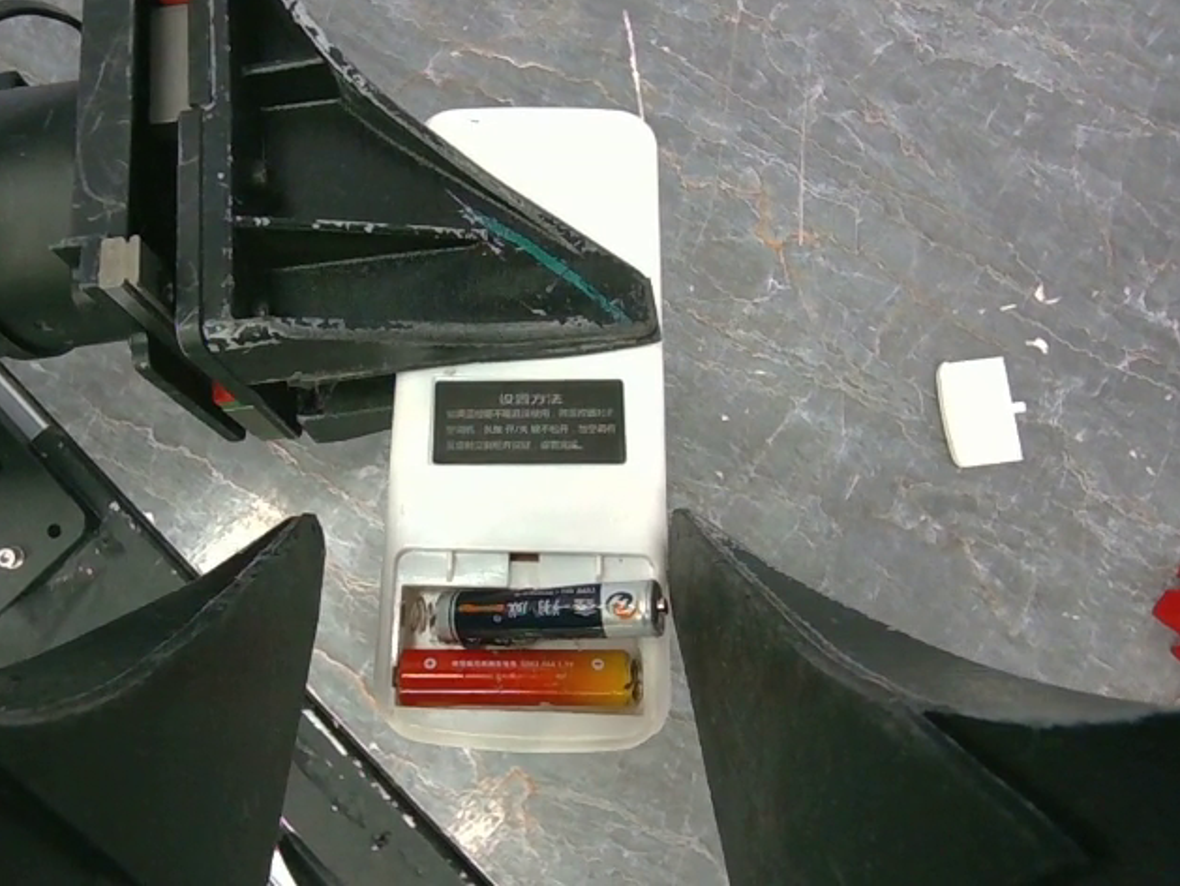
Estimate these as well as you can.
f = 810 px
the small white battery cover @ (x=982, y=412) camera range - 0.37m
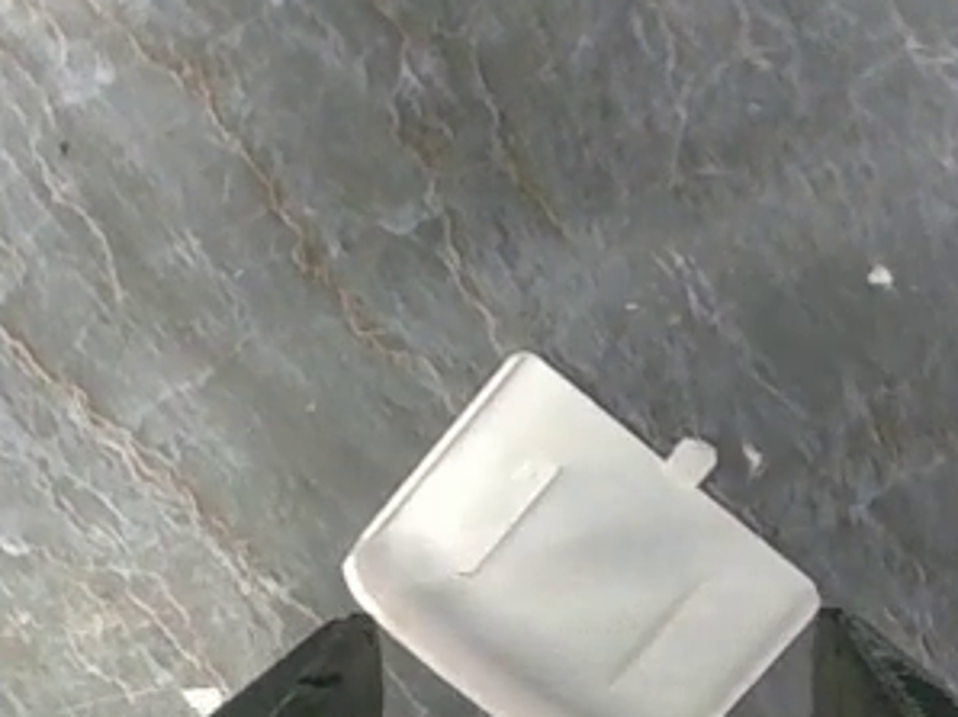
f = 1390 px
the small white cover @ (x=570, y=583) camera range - 0.17m
